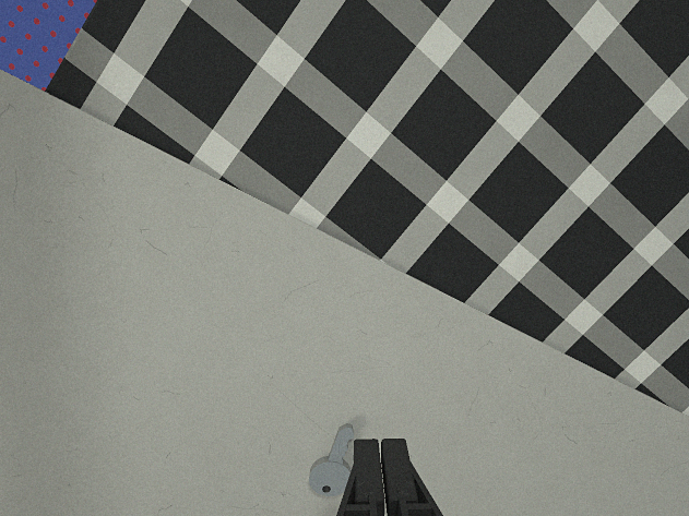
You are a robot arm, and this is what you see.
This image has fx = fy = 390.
Is the surface at x=159, y=368 more remote from the camera than the surface at x=226, y=122? True or false?
true
What is the distance between the camera and the key @ x=332, y=466? In meters, please. Leave out the unit.
0.179
I'd like the distance from the camera to the surface at x=99, y=460. In meters, please. Leave out the unit.
0.181
Please compute the straight-line distance between the surface at x=399, y=285 and the key @ x=332, y=466. In meters, please. Leave out the unit.
0.091
Can you tell how far the surface at x=71, y=478 is from the camera? In meters, please. Leave out the unit.
0.183
Distance from the surface at x=159, y=368 to the surface at x=99, y=460? In meters, please. Leave out the unit.
0.057
camera to the surface at x=474, y=415 distance pls
In meters, please. Leave out the unit.
0.177
